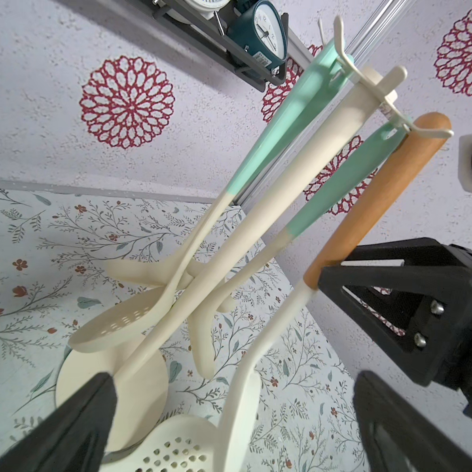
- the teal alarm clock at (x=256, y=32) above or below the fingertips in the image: Above.
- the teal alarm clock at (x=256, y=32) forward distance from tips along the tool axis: 39.5 centimetres.
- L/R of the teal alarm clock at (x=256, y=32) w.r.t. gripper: Right.
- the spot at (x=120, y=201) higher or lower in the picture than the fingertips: Higher.
